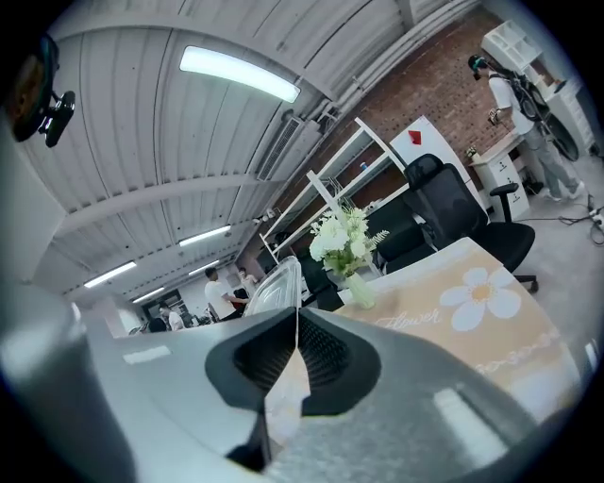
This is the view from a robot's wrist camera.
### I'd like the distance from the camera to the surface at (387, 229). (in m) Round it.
About 1.35 m.

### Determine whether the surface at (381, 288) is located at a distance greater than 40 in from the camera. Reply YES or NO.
NO

